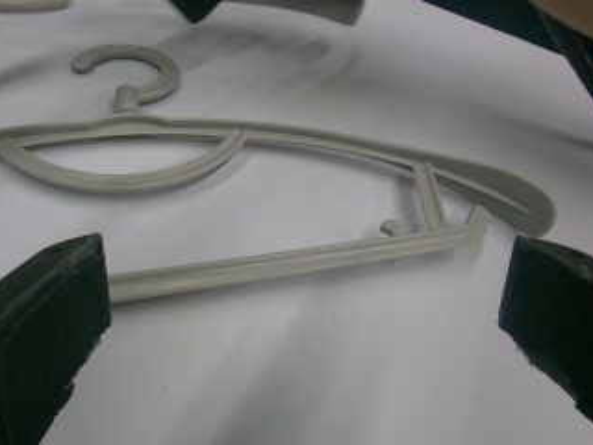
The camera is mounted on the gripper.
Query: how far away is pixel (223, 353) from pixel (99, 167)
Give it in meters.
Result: about 0.113 meters
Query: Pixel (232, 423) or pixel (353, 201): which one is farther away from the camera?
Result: pixel (353, 201)
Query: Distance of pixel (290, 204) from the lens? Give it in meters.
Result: about 0.209 meters
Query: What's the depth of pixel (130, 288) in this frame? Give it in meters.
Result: about 0.153 meters
